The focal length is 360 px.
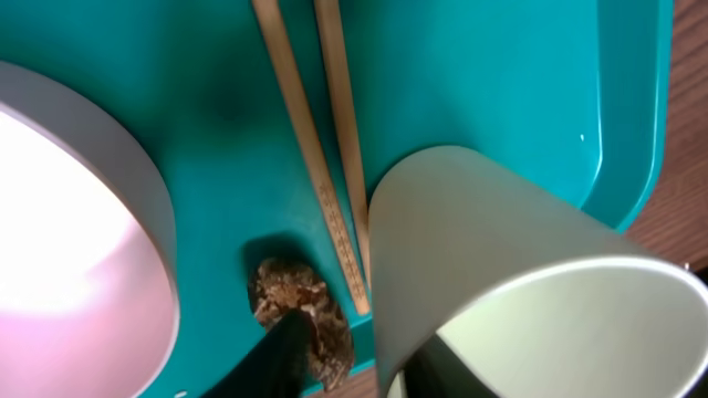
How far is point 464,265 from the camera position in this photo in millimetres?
78

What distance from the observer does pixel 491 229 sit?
3.29 inches

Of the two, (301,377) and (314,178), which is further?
(314,178)

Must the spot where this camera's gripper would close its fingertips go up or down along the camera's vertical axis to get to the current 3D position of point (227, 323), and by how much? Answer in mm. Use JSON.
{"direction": "down", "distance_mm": 24}

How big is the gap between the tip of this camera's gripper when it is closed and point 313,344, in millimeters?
61

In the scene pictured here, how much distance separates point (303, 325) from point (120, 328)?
0.083 m

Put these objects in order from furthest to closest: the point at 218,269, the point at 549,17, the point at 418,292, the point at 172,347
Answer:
the point at 218,269, the point at 549,17, the point at 172,347, the point at 418,292

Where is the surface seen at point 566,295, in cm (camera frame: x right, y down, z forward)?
(6.8, 3.1, 11.5)

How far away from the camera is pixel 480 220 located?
8.8 cm

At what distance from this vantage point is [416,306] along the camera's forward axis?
0.263ft

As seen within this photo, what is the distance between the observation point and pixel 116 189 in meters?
0.077

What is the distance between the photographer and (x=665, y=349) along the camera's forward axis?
9.2 cm

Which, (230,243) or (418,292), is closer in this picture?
(418,292)

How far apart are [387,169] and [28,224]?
0.419ft

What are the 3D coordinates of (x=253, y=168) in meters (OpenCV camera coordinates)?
(-0.037, -0.012, 0.133)

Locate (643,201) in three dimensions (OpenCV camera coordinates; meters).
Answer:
(0.128, 0.001, 0.158)

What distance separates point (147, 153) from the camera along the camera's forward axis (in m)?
0.122

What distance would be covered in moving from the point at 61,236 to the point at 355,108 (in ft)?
0.373

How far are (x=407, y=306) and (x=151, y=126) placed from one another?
0.100 meters

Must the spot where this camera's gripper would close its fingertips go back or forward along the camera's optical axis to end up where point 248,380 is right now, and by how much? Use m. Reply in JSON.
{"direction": "back", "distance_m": 0.037}

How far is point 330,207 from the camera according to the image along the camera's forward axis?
0.463ft

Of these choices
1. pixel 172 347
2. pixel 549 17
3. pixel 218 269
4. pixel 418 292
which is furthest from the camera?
pixel 218 269

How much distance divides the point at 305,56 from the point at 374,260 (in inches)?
2.76

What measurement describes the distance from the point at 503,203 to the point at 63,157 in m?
0.132

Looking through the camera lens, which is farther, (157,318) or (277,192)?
(277,192)

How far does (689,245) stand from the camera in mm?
208

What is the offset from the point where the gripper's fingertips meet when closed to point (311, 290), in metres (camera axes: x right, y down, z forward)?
(-0.017, 0.003, 0.052)
